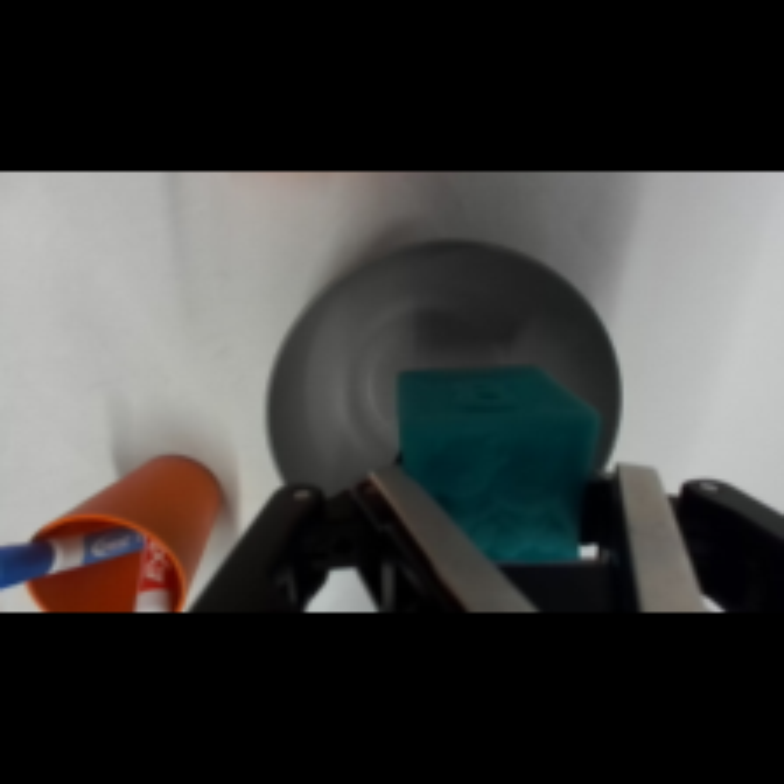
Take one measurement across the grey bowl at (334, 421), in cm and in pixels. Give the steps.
Physical span ≈ 16.2 cm
Opposite edges: (275, 377), (609, 346)
Apparent span = √((609 − 275)² + (377 − 346)²) = 335 px
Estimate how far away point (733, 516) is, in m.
0.097
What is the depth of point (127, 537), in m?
0.233
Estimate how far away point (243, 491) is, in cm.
28.2
